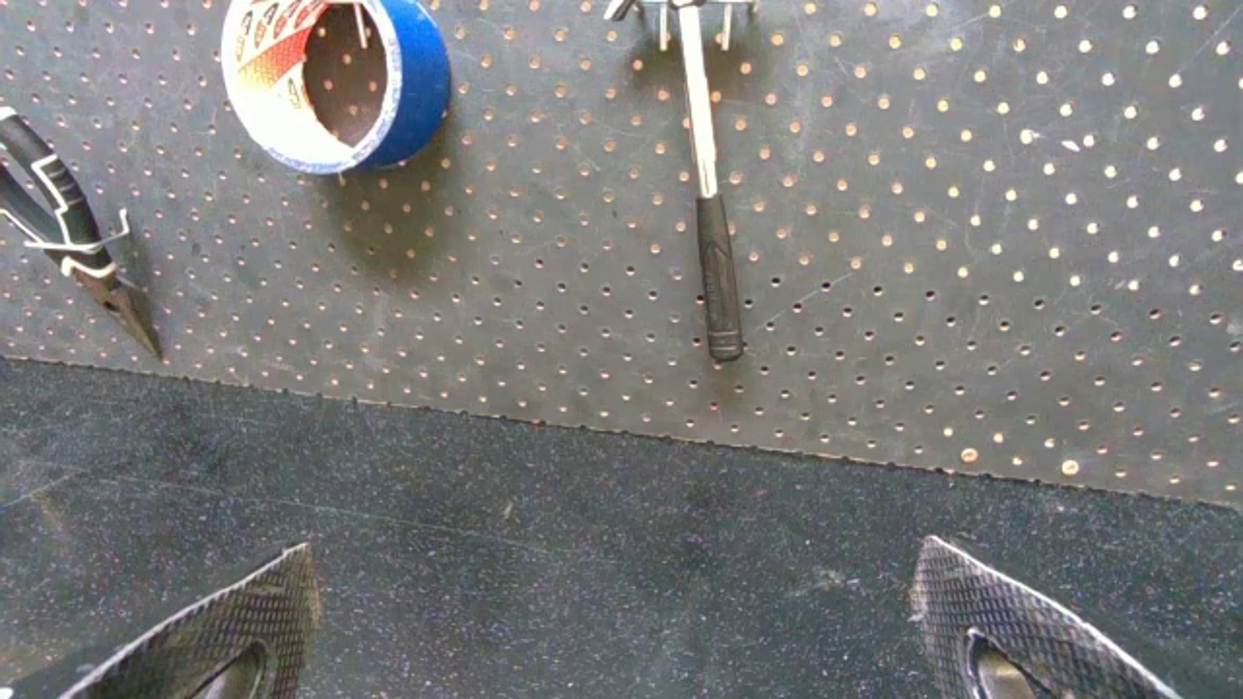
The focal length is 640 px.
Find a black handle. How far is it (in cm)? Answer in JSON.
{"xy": [709, 206], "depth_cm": 31.3}
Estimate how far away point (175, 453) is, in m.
0.370
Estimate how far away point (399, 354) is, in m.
0.396
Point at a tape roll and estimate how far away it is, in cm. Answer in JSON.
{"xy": [274, 32], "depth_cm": 29.5}
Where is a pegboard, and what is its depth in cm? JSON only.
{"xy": [981, 148], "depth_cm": 28.6}
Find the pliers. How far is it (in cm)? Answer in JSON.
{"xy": [63, 230], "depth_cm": 36.4}
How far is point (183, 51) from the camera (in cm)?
34.2
